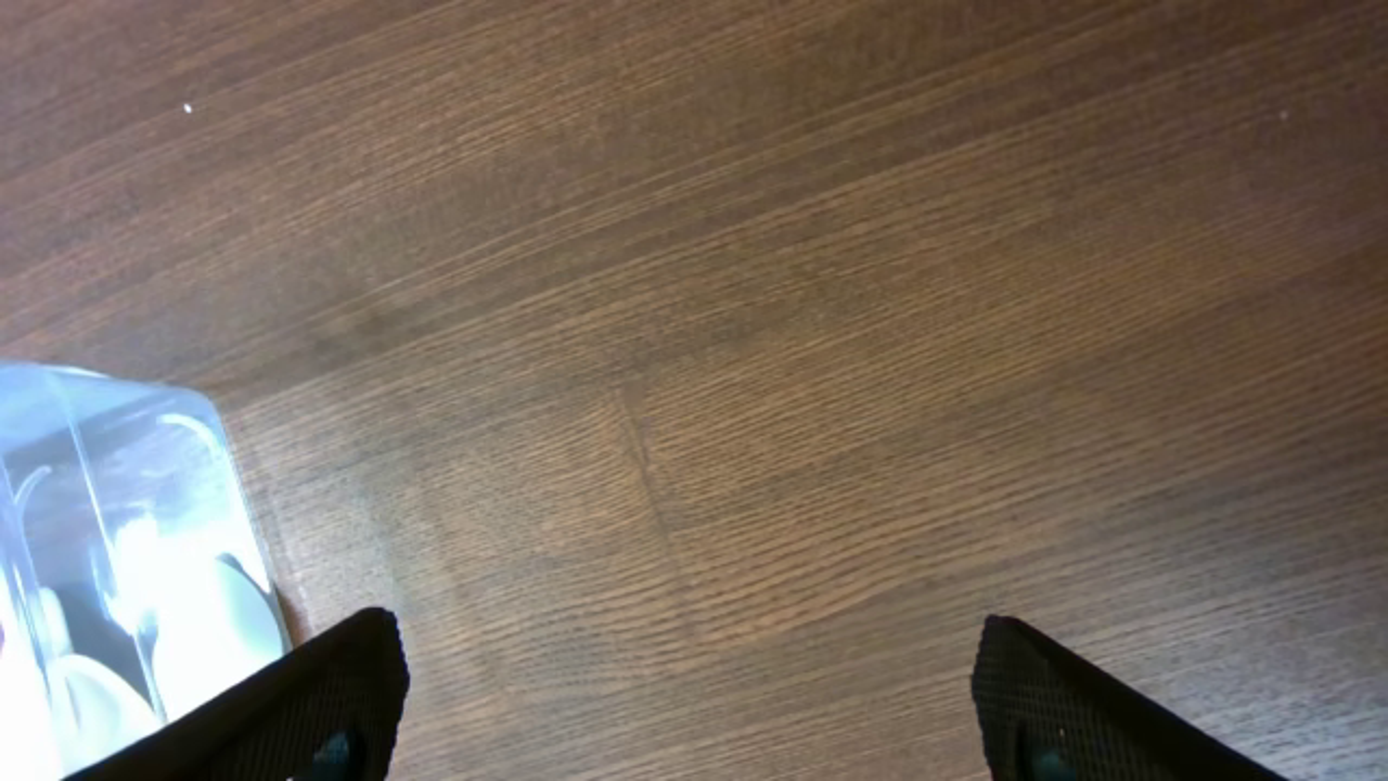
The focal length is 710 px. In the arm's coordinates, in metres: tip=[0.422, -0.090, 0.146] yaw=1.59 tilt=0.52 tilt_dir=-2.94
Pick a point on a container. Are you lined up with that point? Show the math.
Container: pixel (142, 621)
Where the gripper would land: (735, 522)
Error right in the picture: about -0.234 m
Error up in the picture: about -0.044 m
Picture right, in the arm's axes = (cos(yaw), sin(yaw)) = (cos(1.59), sin(1.59)) = (-0.019, 1.000)
Picture up, in the arm's axes = (-sin(yaw), cos(yaw)) = (-1.000, -0.019)
Move = error right * picture right + error up * picture up = -0.234 * (-0.019, 1.000) + (-0.044) * (-1.000, -0.019) = (0.048, -0.233) m
New position = tip + move = (0.422, -0.090) + (0.048, -0.233) = (0.470, -0.323) m
Distance to move = sqrt(0.048^2 + (-0.233)^2) = 0.238 m
Lined up (within 0.02 m)? 0.238 >= 0.02, so no
